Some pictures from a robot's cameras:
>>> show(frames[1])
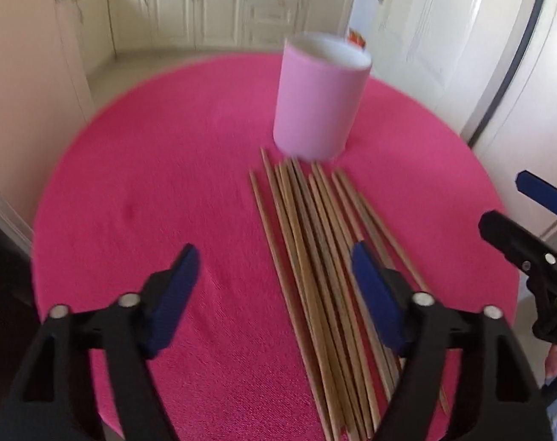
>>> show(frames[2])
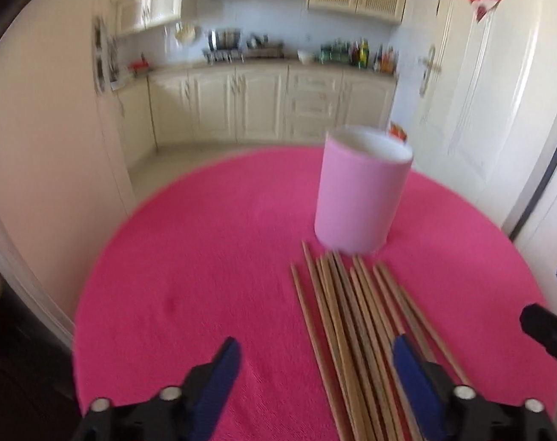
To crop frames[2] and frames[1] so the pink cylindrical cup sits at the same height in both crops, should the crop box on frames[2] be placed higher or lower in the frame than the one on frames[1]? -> lower
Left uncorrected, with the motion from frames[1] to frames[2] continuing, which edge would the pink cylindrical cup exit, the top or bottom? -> bottom
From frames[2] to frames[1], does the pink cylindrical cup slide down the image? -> no
